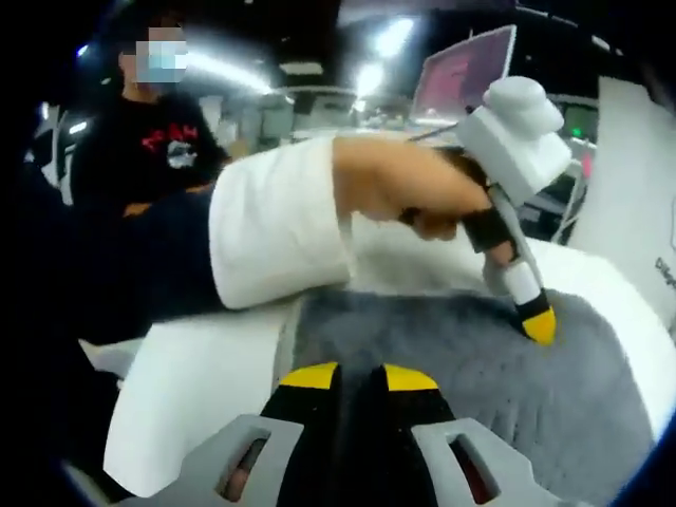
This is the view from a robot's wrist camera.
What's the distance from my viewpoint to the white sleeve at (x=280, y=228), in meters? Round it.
0.13 m.
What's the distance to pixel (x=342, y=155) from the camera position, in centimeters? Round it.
14 cm.
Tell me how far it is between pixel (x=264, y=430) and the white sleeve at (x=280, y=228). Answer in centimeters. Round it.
11 cm.
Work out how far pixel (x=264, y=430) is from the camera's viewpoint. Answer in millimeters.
61 mm.
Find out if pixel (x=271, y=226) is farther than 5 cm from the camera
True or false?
True.
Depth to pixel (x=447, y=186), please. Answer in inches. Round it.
5 in.
